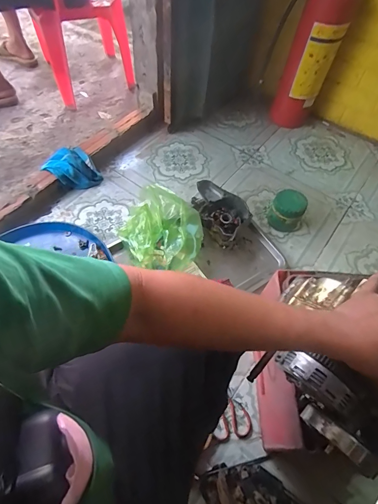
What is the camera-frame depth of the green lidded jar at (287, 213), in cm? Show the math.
Opposite edges: (296, 190), (277, 231)
Actual size across the view ≈ 14.4 cm
Size in pixels = sqrt((296 - 277)^2 + (231 - 190)^2) = 45 px
Focal length ≈ 310 px
Distance from the camera = focal length * actual size / size in pixels = 310 * 14.4 / 45 = 99.2 cm
